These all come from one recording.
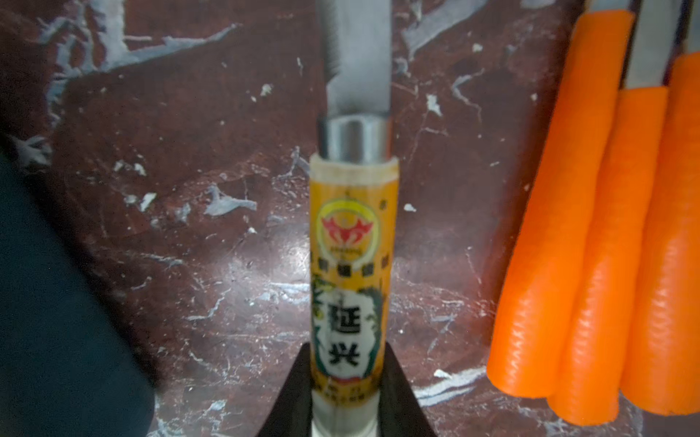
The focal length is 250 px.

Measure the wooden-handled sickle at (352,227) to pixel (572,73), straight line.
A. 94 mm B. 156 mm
A
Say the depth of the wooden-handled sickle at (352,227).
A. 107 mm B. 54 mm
B
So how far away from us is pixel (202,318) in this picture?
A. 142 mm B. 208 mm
A
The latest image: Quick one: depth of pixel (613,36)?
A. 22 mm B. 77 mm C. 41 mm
B
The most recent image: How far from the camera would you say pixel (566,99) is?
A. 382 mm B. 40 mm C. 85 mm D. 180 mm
C
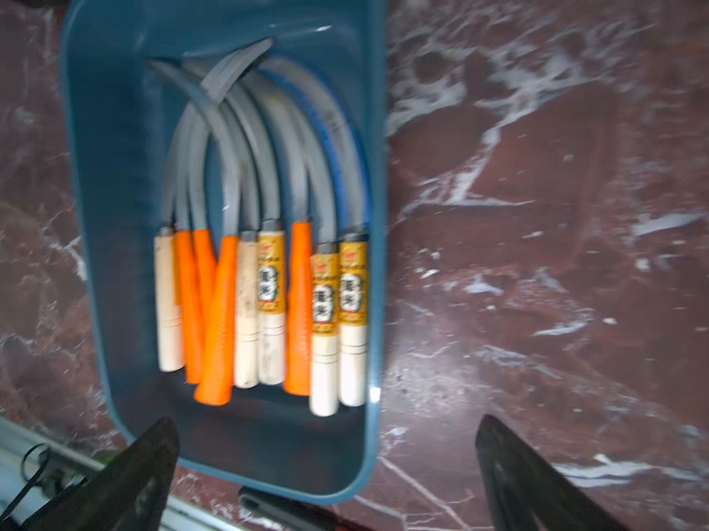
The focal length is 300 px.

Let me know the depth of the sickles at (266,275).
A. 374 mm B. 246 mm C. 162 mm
B
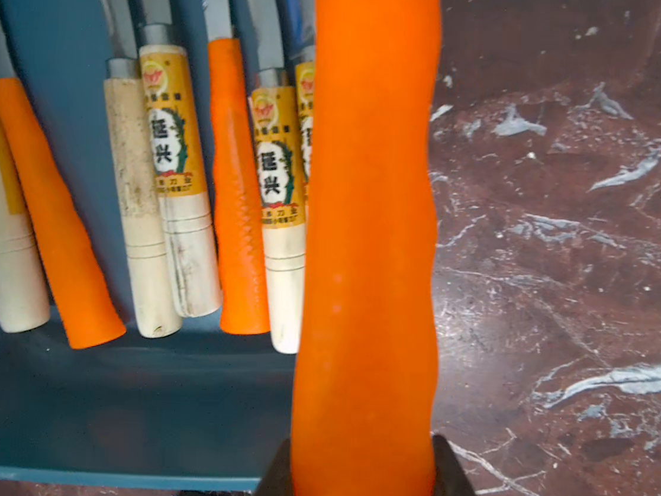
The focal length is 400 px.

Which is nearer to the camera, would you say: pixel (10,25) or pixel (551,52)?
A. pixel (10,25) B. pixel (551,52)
B
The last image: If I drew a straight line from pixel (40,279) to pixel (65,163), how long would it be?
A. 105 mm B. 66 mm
B
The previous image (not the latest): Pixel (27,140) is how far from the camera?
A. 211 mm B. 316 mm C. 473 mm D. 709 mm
B
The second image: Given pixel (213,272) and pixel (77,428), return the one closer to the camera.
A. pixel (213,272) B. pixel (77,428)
A
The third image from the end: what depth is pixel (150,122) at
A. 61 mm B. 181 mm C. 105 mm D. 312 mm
C
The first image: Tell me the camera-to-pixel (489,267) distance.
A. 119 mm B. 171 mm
A
